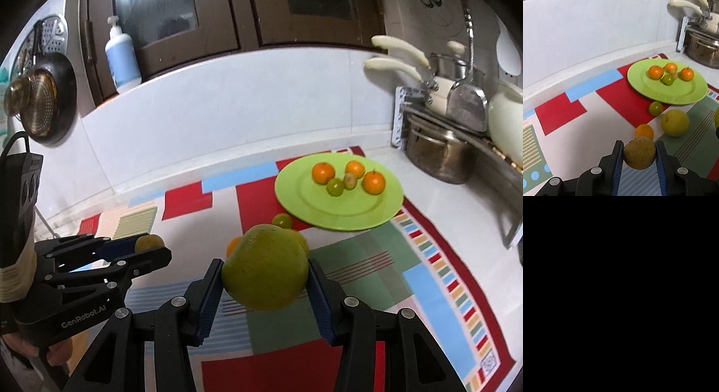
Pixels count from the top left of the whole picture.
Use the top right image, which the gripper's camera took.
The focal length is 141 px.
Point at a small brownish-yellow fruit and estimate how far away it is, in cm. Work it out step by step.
Location: (639, 153)
Edges: (623, 152), (655, 152)
Span in the image = 655 - 623 = 32 px
Real span ≈ 2.5 cm
Distance = focal length * real span / span in the image = 141 * 2.5 / 32 = 11.0 cm
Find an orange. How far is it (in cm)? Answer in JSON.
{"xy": [644, 131], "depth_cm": 22.4}
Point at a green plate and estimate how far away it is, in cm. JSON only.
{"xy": [684, 95], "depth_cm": 32.8}
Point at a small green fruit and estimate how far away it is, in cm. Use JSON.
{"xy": [655, 108], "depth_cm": 27.1}
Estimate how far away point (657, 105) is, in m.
0.273
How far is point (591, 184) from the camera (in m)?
0.065
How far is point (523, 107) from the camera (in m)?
0.238
